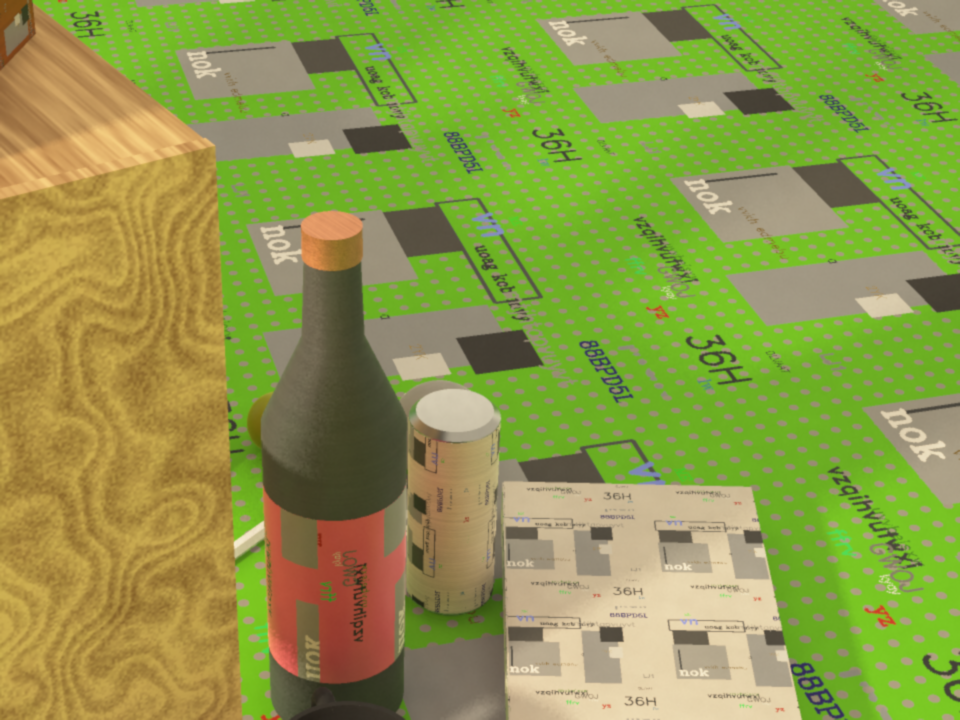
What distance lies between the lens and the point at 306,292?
36.53 inches

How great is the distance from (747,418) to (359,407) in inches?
18.04

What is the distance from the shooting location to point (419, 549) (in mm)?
1115

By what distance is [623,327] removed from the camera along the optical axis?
143.1 centimetres

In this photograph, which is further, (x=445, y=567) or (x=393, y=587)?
(x=445, y=567)

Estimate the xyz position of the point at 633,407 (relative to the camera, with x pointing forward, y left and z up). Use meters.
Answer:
(1.337, -0.109, -0.034)

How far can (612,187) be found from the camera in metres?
1.630

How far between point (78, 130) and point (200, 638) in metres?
0.257

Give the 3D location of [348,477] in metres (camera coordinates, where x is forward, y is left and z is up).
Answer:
(0.952, 0.066, -0.059)

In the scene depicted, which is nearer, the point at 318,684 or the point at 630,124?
the point at 318,684

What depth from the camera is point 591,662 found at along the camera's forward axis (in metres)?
1.064

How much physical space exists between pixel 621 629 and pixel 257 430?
302 mm

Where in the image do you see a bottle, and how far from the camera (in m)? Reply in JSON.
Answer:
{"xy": [334, 494], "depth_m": 0.956}

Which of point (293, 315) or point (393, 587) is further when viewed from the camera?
point (293, 315)

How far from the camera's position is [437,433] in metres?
1.067

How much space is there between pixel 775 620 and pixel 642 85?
0.830 m

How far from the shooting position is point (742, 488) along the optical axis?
1.211 meters

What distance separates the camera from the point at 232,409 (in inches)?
51.93
